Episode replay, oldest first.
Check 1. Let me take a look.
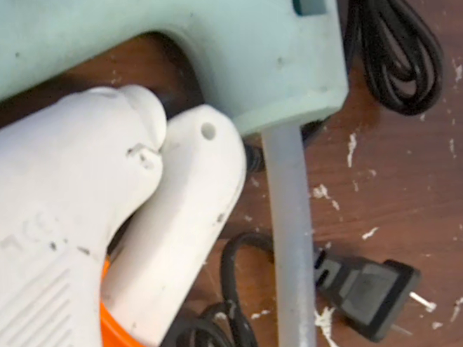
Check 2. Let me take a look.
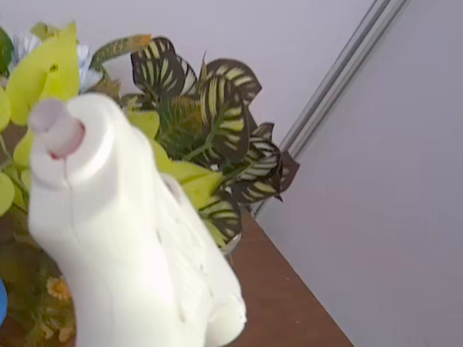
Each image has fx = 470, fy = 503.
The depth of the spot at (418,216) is 0.743 m.
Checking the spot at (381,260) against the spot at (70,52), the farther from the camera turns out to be the spot at (381,260).
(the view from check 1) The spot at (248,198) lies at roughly 0.170 m from the camera.
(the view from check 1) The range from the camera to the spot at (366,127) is 0.217 m.
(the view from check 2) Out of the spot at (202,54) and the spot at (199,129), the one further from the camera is the spot at (202,54).
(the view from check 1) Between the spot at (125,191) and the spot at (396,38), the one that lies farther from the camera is the spot at (396,38).
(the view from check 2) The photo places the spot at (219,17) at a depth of 0.652 m.
